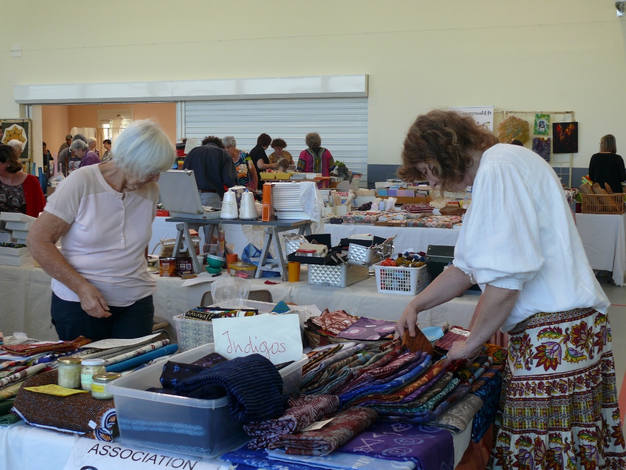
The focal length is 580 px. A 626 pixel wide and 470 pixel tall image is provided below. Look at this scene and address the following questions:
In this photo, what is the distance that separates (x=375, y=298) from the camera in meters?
2.89

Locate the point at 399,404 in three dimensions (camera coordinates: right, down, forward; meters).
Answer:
(0.19, 0.37, 1.28)

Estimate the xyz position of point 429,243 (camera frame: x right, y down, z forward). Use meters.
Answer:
(1.01, 0.07, 5.04)

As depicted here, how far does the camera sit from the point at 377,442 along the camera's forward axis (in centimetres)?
116

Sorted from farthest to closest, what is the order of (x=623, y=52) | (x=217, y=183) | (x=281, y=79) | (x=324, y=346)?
(x=281, y=79)
(x=623, y=52)
(x=217, y=183)
(x=324, y=346)

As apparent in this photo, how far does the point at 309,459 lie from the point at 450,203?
539 cm

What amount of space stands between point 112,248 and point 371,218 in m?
3.54

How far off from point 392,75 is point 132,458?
29.0 feet

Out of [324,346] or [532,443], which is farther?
[324,346]

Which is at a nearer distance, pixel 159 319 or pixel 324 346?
pixel 324 346

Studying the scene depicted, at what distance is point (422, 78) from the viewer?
9.16 m

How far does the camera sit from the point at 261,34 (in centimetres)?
985

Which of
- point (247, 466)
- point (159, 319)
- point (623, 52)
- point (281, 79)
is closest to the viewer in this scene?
point (247, 466)

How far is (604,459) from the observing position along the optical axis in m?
1.48

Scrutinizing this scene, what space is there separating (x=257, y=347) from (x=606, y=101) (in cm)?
846

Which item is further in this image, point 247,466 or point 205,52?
point 205,52

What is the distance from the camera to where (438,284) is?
1.70 meters

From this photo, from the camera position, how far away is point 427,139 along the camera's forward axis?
146cm

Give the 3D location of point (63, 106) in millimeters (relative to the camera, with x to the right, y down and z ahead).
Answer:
(-7148, -3666, 16594)

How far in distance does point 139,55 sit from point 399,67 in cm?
474

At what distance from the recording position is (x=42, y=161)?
471 inches

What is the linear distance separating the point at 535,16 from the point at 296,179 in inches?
177

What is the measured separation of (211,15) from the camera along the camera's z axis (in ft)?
33.1
